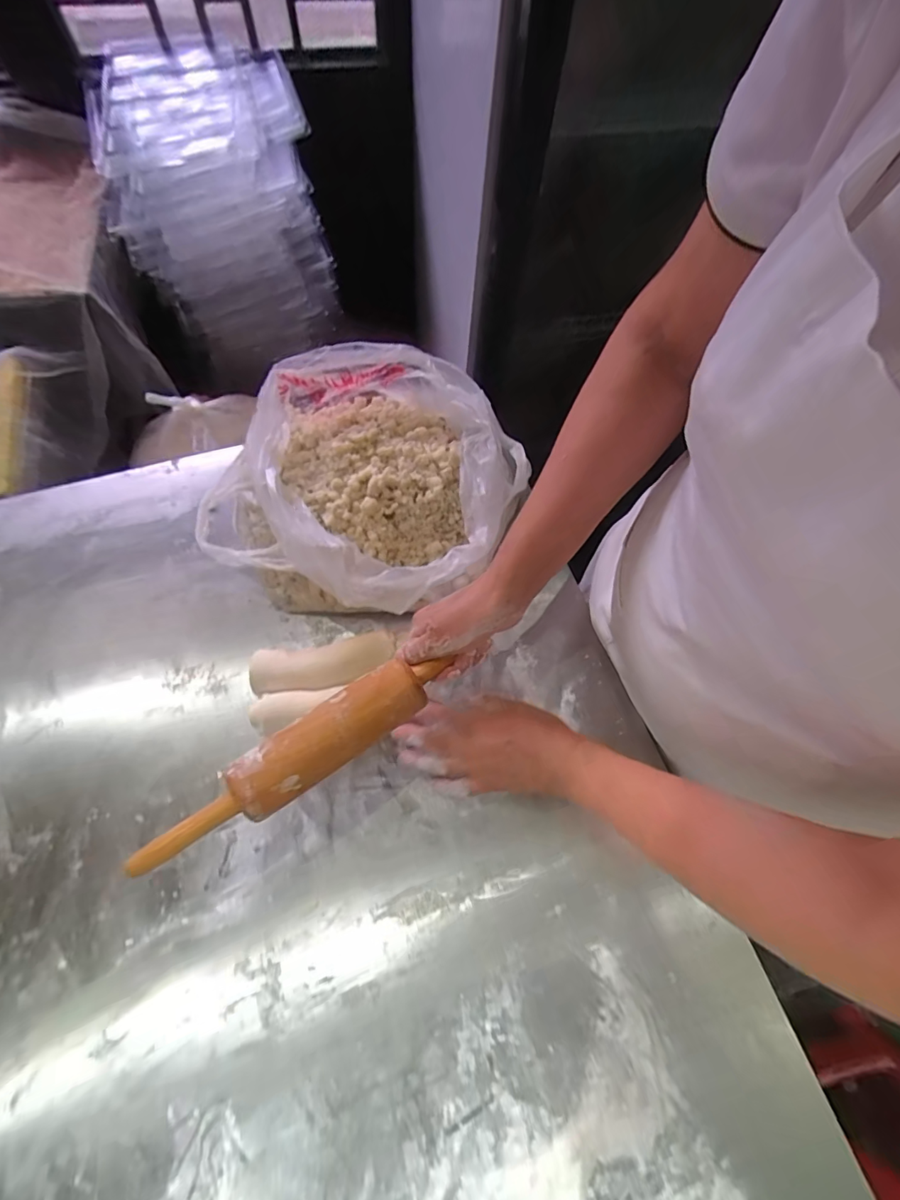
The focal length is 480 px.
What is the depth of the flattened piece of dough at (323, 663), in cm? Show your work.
Edges: (248, 673), (396, 649)
Physical size ~ 16.5 cm
Size in pixels = sqrt((396 - 248)**2 + (673 - 649)**2) = 150 px
Distance = focal length * physical size / size in pixels = 480 * 16.5 / 150 = 52.8 cm
